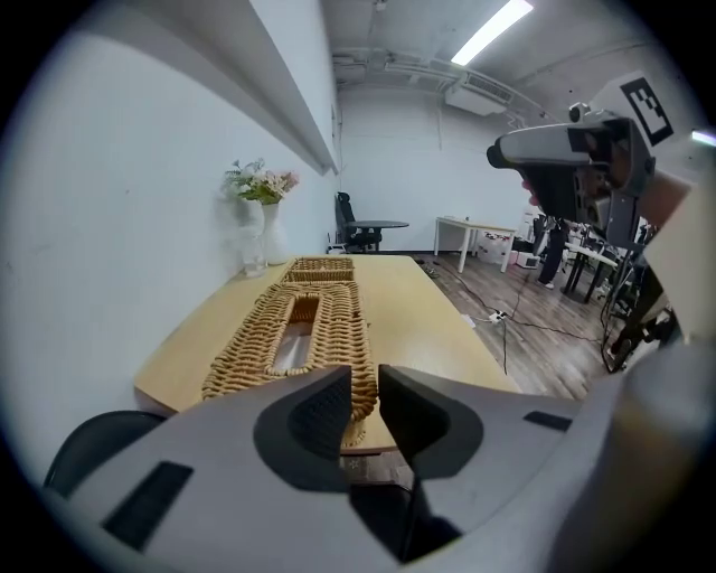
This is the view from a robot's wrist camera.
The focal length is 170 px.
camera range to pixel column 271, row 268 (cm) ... 53
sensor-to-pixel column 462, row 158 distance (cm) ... 245
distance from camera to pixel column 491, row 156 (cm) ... 12
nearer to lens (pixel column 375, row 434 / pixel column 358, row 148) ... pixel column 375, row 434
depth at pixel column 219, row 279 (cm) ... 40
